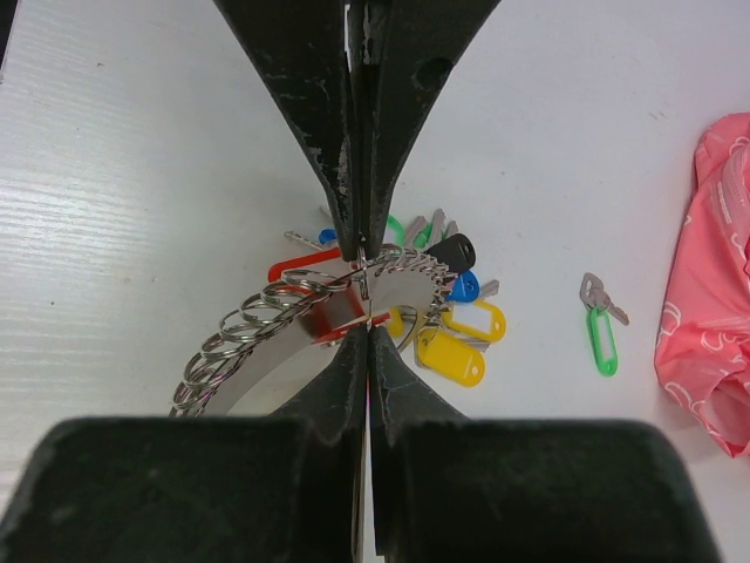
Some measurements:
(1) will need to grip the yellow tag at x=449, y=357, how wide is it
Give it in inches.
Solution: 0.8
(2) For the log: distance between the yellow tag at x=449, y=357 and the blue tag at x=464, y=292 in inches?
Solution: 1.5
